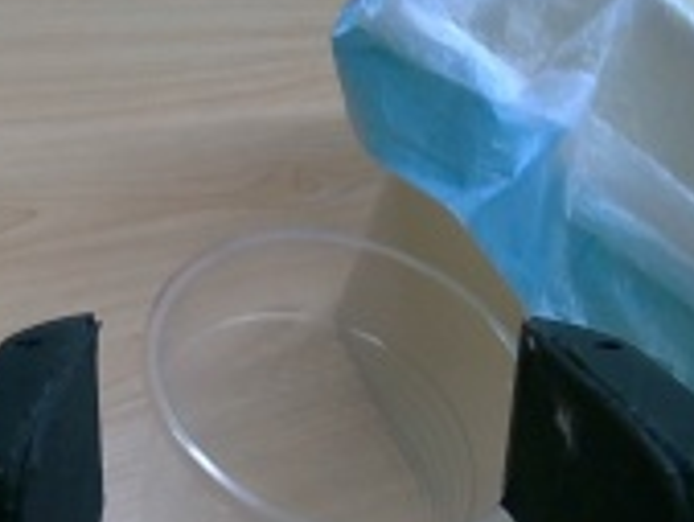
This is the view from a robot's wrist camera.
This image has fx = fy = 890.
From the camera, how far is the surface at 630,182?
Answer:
Estimated at 17 cm.
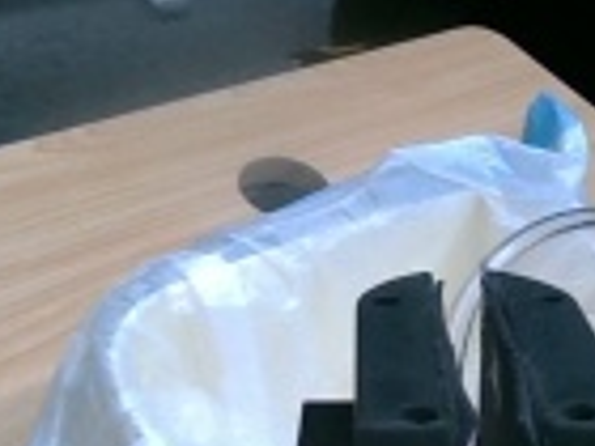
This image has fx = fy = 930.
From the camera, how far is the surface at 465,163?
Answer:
Estimated at 28 cm.
